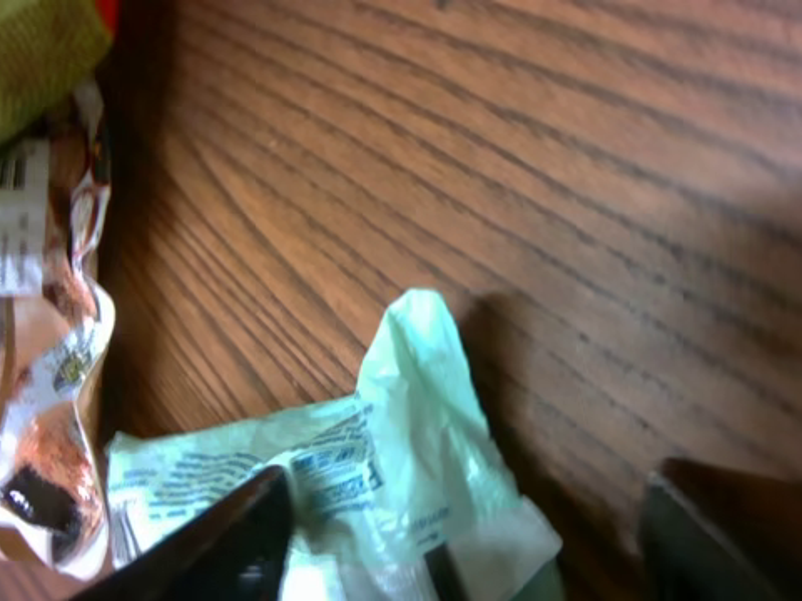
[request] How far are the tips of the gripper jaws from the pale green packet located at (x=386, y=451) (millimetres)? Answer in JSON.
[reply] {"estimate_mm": 16}
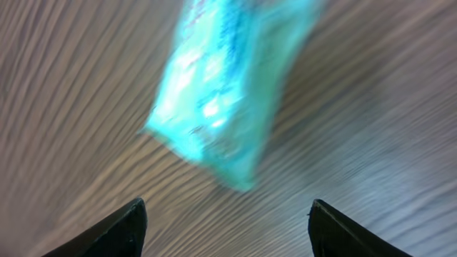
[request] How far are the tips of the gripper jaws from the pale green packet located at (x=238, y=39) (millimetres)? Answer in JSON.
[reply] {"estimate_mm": 105}
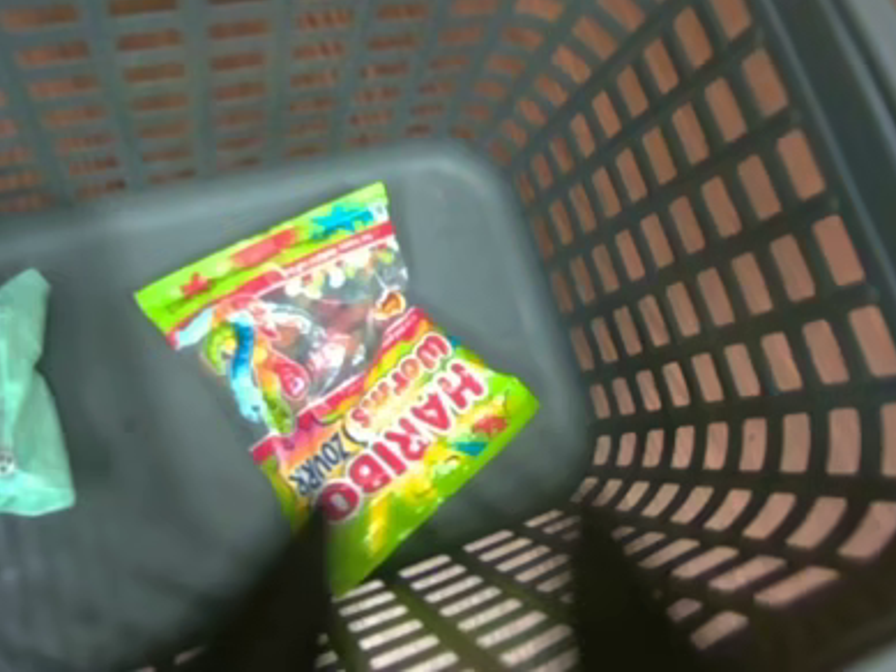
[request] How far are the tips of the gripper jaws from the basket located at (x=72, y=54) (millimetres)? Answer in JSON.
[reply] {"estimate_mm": 267}
